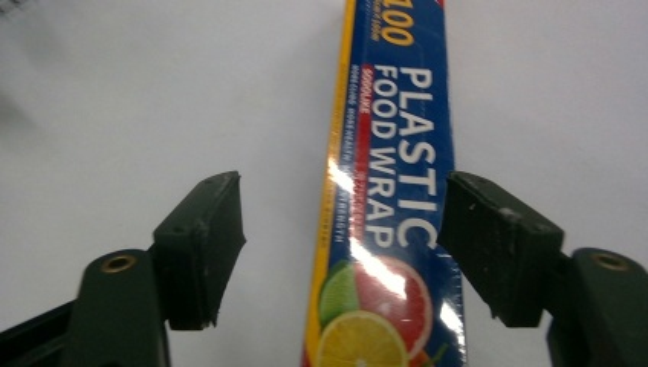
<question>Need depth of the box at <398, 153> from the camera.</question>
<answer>13.2 cm</answer>
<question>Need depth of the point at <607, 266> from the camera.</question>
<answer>6.2 cm</answer>
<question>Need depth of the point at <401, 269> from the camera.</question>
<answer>11.3 cm</answer>
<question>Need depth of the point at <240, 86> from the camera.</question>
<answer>21.9 cm</answer>
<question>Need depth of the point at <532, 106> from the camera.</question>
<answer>19.8 cm</answer>
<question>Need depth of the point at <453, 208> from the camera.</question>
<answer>9.2 cm</answer>
